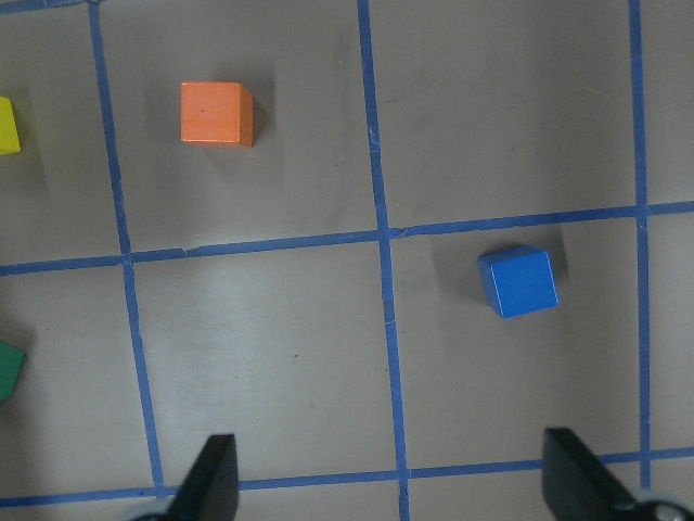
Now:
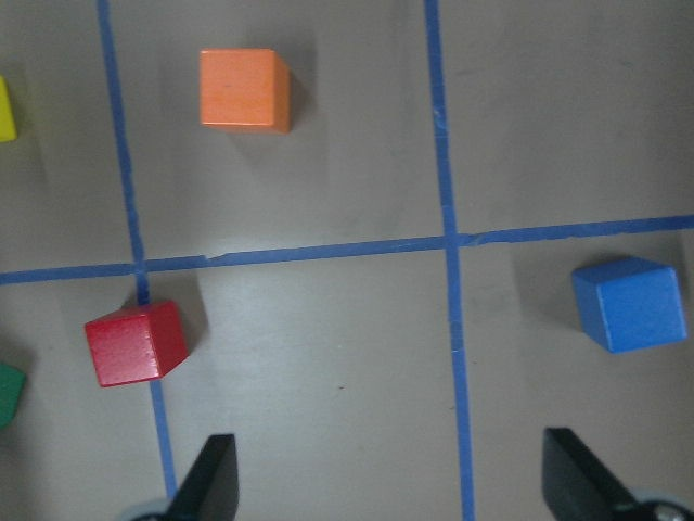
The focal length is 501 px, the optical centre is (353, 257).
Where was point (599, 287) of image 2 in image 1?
[492, 266]
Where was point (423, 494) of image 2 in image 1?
[365, 442]
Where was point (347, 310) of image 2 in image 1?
[301, 292]
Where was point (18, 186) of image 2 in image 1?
[21, 190]
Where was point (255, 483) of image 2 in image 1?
hidden
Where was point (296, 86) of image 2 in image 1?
[258, 110]
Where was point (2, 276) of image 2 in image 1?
[6, 267]
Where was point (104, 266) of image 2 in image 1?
[96, 258]
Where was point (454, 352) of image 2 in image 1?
[388, 324]
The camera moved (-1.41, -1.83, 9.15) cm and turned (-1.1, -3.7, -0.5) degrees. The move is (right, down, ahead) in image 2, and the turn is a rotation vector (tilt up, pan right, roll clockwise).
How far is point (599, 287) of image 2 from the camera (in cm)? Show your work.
Same point in image 1: (492, 266)
Lens distortion: small
Without the rotation = (492, 266) rotated by (1.1, 3.7, 0.5) degrees = (527, 258)
Shift in x = 527 - 599 = -72 px
Pixels from centre = 527 - 353 = 174 px
Depth = (focal length * move right - pixels from centre * move ahead) / shift = (501 * (-1.41) - 174 * 9.15) / (-72) = (-706.41 - 1592.1) / (-72) = -2298.51 / (-72) = 31.9 cm
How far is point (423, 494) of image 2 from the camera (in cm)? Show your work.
Same point in image 1: (365, 442)
Lens distortion: small
Without the rotation = (365, 442) rotated by (1.1, 3.7, 0.5) degrees = (396, 432)
Shift in y = 432 - 494 = -62 px
Pixels from centre = 432 - 257 = 175 px
Depth = (focal length * move down - pixels from centre * move ahead) / shift = (501 * (-1.83) - 175 * 9.15) / (-62) = (-916.83 - 1601.25) / (-62) = -2518.08 / (-62) = 40.6 cm
